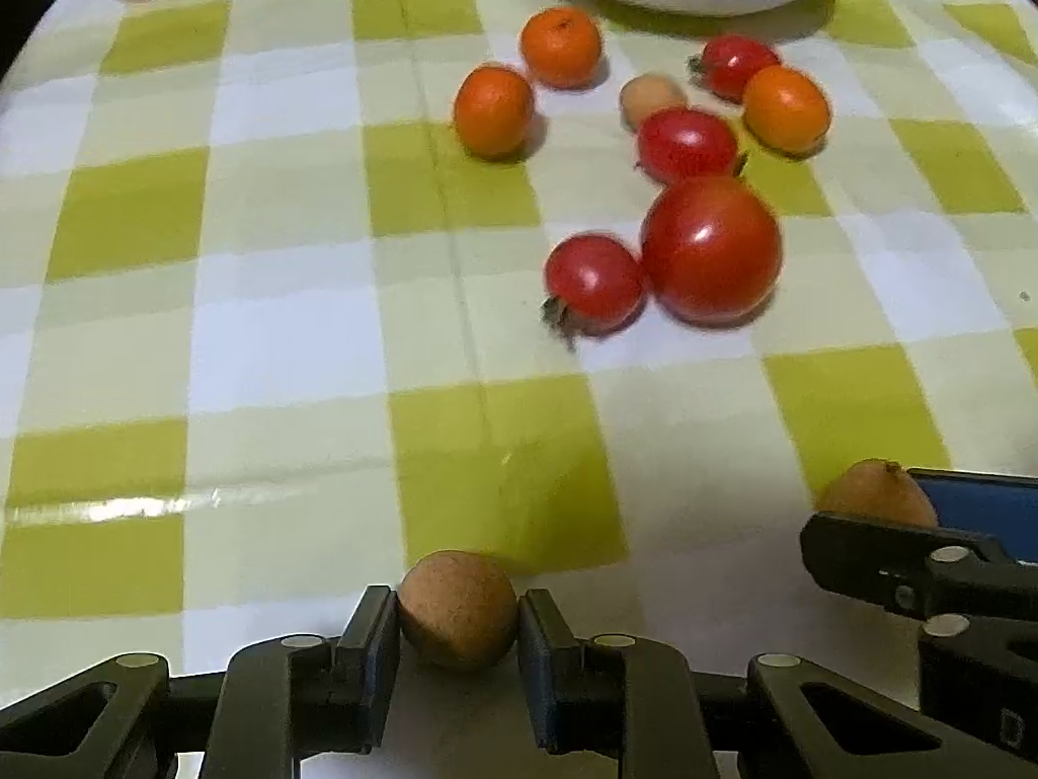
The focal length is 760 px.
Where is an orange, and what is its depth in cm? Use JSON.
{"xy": [557, 39], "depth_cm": 25.8}
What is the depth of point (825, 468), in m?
0.203
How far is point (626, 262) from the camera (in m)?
0.208
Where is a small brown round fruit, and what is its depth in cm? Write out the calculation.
Position in the image: (456, 601)
Edges: (457, 551), (457, 671)
Size in pixels = 671 - 551 = 120 px
Physical size ≈ 2.5 cm
Depth = focal length * physical size / size in pixels = 760 * 2.5 / 120 = 15.8 cm
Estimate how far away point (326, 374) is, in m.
0.212
